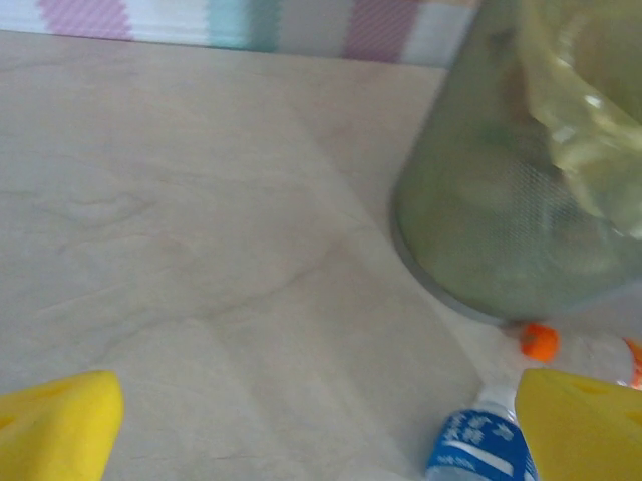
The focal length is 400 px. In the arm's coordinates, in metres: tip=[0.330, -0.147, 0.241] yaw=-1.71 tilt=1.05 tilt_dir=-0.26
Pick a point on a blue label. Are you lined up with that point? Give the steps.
Blue label: at (479, 443)
Where the gripper would land if it went straight down: (253, 462)
Gap right in the image: about 0.142 m
Gap up in the image: about 0.007 m
Image right, in the arm's axes = (cos(yaw), sin(yaw)) = (cos(-1.71), sin(-1.71)) = (-0.139, -0.990)
Image up, in the arm's axes = (-sin(yaw), cos(yaw)) = (0.990, -0.139)
Move = gap right * image right + gap up * image up = 0.142 * (-0.139, -0.990) + 0.007 * (0.990, -0.139) = (-0.013, -0.142) m
New position = tip + move = (0.330, -0.147) + (-0.013, -0.142) = (0.317, -0.289) m
Distance to move = sqrt((-0.013)^2 + (-0.142)^2) = 0.143 m
Lined up (within 0.02 m)? 0.143 >= 0.02, so no
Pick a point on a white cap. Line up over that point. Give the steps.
White cap: at (500, 395)
Where the gripper would land if it went straight down: (253, 462)
Gap right in the image: about 0.185 m
Gap up in the image: about 0.044 m
Image right, in the arm's axes = (cos(yaw), sin(yaw)) = (cos(-1.71), sin(-1.71)) = (-0.139, -0.990)
Image up, in the arm's axes = (-sin(yaw), cos(yaw)) = (0.990, -0.139)
Move = gap right * image right + gap up * image up = 0.185 * (-0.139, -0.990) + 0.044 * (0.990, -0.139) = (0.018, -0.189) m
New position = tip + move = (0.330, -0.147) + (0.018, -0.189) = (0.348, -0.336) m
Distance to move = sqrt(0.018^2 + (-0.189)^2) = 0.190 m
Lined up already (within 0.02 m)? 0.190 >= 0.02, so no
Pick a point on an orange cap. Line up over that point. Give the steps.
Orange cap: at (540, 340)
Where the gripper would land if it went straight down: (253, 462)
Gap right in the image: about 0.233 m
Gap up in the image: about 0.089 m
Image right, in the arm's axes = (cos(yaw), sin(yaw)) = (cos(-1.71), sin(-1.71)) = (-0.139, -0.990)
Image up, in the arm's axes = (-sin(yaw), cos(yaw)) = (0.990, -0.139)
Move = gap right * image right + gap up * image up = 0.233 * (-0.139, -0.990) + 0.089 * (0.990, -0.139) = (0.056, -0.243) m
New position = tip + move = (0.330, -0.147) + (0.056, -0.243) = (0.386, -0.390) m
Distance to move = sqrt(0.056^2 + (-0.243)^2) = 0.249 m
Lined up already (within 0.02 m)? 0.249 >= 0.02, so no
